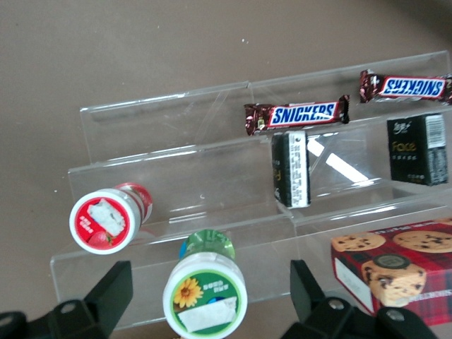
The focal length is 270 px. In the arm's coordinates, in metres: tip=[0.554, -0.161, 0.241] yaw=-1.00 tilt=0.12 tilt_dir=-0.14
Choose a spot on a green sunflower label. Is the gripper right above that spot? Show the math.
Green sunflower label: pixel (205, 297)
Spot straight below the gripper: (211, 199)
Gap right in the image ~ -0.005 m
Gap up in the image ~ -0.029 m
Image right, in the arm's axes = (cos(yaw), sin(yaw)) = (cos(-1.00), sin(-1.00)) = (0.540, -0.841)
Image up, in the arm's axes = (-sin(yaw), cos(yaw)) = (0.841, 0.540)
Move = gap right * image right + gap up * image up = -0.005 * (0.540, -0.841) + (-0.029) * (0.841, 0.540) = (-0.027, -0.011) m
New position = tip + move = (0.554, -0.161) + (-0.027, -0.011) = (0.527, -0.172) m
Distance to move = sqrt((-0.027)**2 + (-0.011)**2) = 0.029 m
Lined up (within 0.02 m)? 0.029 >= 0.02, so no
